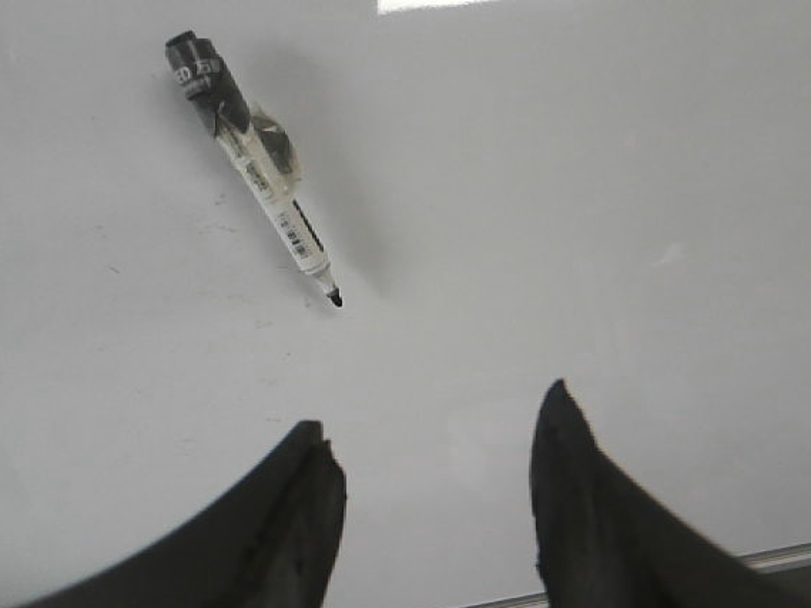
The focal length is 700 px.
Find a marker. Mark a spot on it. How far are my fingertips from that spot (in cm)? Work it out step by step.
Where the fingertips would meet: pixel (434, 512), depth ≈ 11.6 cm
Marker: pixel (257, 145), depth ≈ 30.2 cm
Ahead = object depth - fingertip depth = 30.2 - 11.6 = 18.6 cm
Right of the fingertips ≈ -7.7 cm
Down from the fingertips ≈ -10.4 cm
Distance = √(ahead² + right² + down²) = √(18.6² + (-7.7)² + (-10.4)²) = 22.7 cm
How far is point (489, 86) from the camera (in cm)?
32.6
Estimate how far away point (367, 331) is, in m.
0.365
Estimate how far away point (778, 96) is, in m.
0.343
